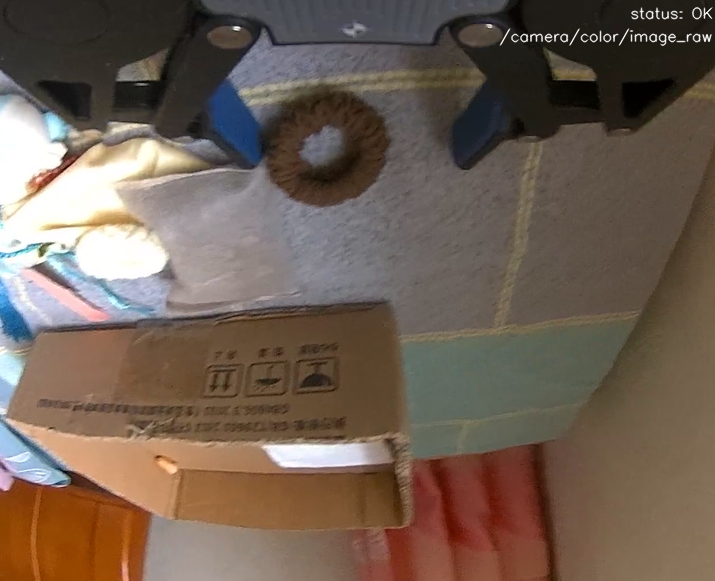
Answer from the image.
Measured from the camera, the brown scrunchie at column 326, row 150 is 6.3 inches away.
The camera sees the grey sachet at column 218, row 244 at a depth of 6.6 inches.
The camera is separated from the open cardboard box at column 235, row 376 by 8.0 inches.
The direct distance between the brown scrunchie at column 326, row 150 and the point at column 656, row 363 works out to 10.9 inches.
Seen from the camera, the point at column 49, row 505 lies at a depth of 33.8 inches.
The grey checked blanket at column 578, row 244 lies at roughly 7.8 inches from the camera.
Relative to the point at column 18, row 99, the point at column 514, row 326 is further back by 5.1 inches.
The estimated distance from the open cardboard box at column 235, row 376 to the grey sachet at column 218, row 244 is 2.8 inches.
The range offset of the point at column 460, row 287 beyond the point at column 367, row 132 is 3.1 inches.
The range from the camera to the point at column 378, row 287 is 8.6 inches.
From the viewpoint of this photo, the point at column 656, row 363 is 10.1 inches away.
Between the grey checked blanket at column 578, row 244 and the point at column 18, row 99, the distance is 10.5 inches.
